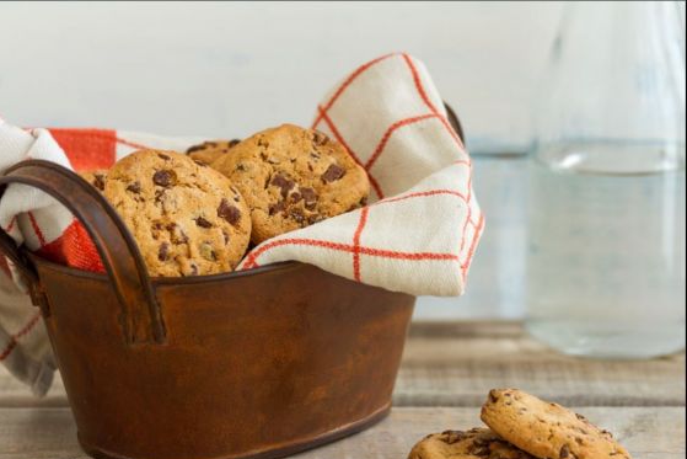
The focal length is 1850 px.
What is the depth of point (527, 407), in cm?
82.2
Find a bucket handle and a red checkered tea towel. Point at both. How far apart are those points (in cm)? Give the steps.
Bucket handle: pixel (98, 231), depth: about 77.2 cm
Red checkered tea towel: pixel (350, 246), depth: about 81.8 cm
Gap across the image: about 10.7 cm
Depth gap = 81.8 - 77.2 = 4.6 cm
Total distance = sqrt(gap across the image^2 + depth gap^2) = sqrt(10.7^2 + 4.6^2) = 11.6 cm
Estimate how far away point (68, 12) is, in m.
1.061
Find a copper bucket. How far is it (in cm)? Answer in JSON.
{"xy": [203, 345], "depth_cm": 81.3}
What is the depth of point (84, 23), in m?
1.064
